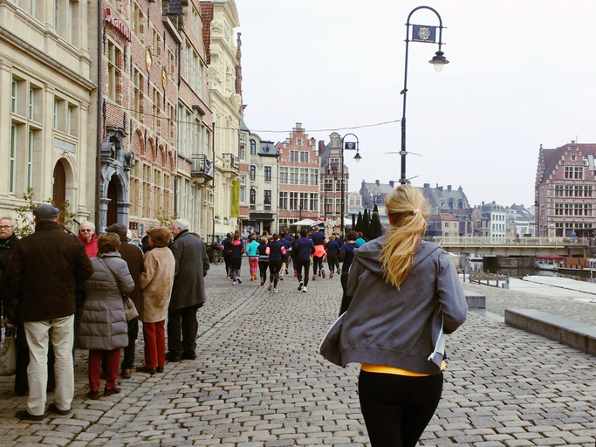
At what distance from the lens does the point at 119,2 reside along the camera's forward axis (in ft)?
71.9

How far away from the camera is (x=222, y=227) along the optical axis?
4637 centimetres

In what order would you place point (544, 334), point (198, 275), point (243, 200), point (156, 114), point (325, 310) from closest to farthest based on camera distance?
point (198, 275) → point (544, 334) → point (325, 310) → point (156, 114) → point (243, 200)

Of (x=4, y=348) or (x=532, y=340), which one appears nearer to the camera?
(x=4, y=348)

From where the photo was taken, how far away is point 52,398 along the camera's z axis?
600 centimetres

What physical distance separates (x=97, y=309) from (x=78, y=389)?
0.91m

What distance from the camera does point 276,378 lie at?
22.8ft

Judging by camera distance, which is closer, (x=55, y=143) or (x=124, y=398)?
(x=124, y=398)

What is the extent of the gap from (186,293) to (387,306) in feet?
18.0

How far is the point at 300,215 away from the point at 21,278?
72.5 m

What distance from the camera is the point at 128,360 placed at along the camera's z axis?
711cm

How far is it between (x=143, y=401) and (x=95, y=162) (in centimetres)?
1398

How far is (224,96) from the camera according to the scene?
47305mm

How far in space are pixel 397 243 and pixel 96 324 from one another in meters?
4.00

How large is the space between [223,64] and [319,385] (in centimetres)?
4264

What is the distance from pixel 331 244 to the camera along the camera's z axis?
2464cm

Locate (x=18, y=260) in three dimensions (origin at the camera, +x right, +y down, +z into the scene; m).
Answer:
(-2.22, 0.29, 5.29)

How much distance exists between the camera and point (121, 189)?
2162cm

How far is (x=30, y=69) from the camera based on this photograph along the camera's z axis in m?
14.9

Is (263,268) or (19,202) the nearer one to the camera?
(19,202)

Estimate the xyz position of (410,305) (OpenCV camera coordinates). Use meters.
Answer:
(0.49, 0.35, 2.86)

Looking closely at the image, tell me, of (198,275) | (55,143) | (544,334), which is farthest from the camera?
(55,143)

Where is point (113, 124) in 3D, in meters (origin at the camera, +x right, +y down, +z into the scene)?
(-5.73, -3.08, 20.68)
